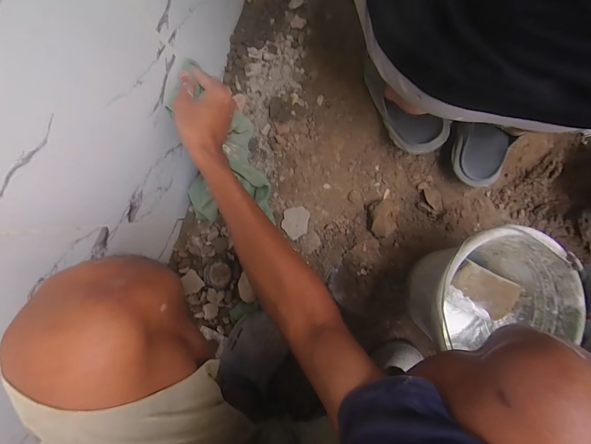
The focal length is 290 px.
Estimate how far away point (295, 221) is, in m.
0.606
